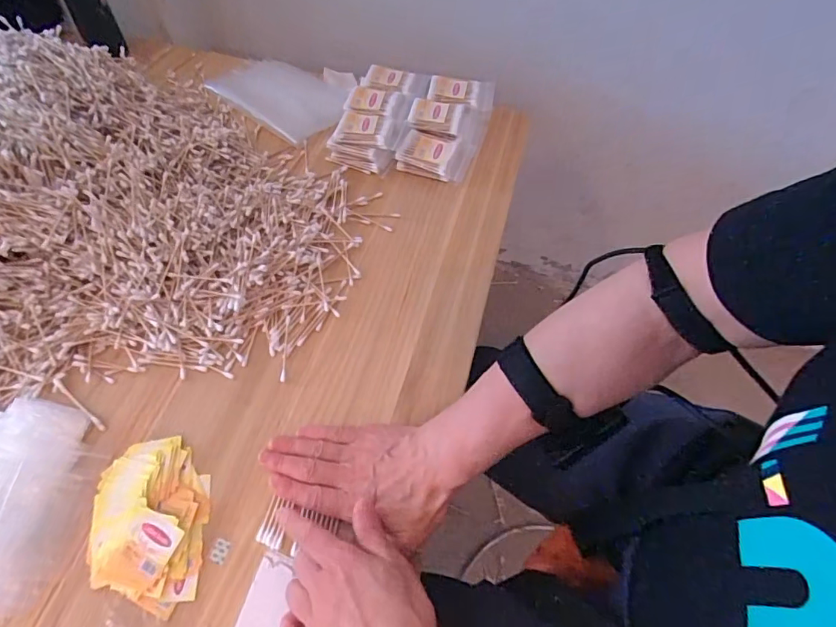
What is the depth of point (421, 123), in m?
0.619
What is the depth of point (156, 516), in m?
0.391
